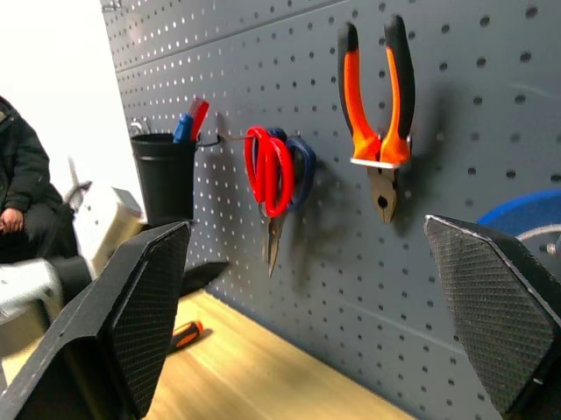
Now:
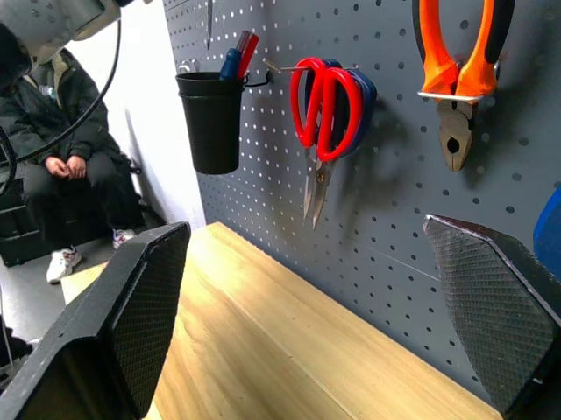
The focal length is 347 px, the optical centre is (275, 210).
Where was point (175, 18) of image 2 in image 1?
[126, 80]
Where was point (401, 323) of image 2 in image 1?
[354, 362]
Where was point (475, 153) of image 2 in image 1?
[401, 208]
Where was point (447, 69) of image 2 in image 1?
[371, 142]
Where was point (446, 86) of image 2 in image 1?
[372, 155]
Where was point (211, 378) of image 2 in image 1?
out of view
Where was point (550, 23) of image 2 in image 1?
[442, 109]
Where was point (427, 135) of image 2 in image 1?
[361, 192]
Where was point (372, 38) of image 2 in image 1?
[309, 111]
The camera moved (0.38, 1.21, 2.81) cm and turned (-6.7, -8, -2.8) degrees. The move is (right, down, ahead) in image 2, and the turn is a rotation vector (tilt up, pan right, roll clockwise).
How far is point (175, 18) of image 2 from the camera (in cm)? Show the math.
In image 1: (126, 80)
Lens distortion: small
Without the rotation = (126, 80) rotated by (6.7, 8, 2.8) degrees = (182, 33)
Parallax in y = 33 − 18 = 15 px
Pixels from centre = 33 − 210 = -177 px
Depth = (focal length × move down − pixels from centre × move ahead) / parallax = (347 × 1.21 − (-177) × 2.81) / 15 = (419.87 − (-497.37)) / 15 = 917.24 / 15 = 61.1 cm
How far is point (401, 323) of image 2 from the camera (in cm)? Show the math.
In image 1: (354, 362)
Lens distortion: small
Without the rotation = (354, 362) rotated by (6.7, 8, 2.8) degrees = (396, 326)
Parallax in x = 396 − 401 = -5 px, too small to triangulate
Depth ≈ 40.0 cm
